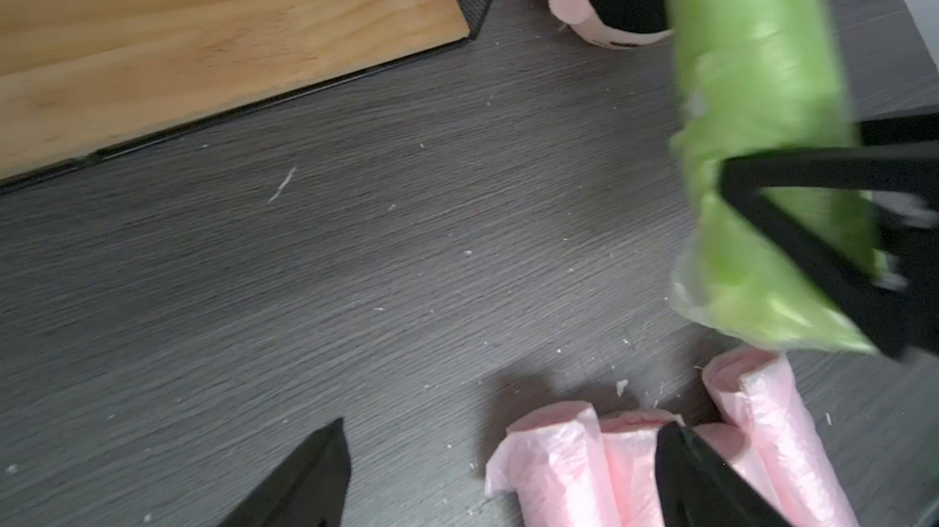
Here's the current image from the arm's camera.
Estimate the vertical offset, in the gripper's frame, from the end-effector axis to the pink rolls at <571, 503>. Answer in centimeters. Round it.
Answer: down by 12 centimeters
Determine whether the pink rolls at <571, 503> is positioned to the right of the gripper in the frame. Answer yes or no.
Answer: yes
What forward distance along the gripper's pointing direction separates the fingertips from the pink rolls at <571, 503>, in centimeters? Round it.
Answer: 6 centimeters
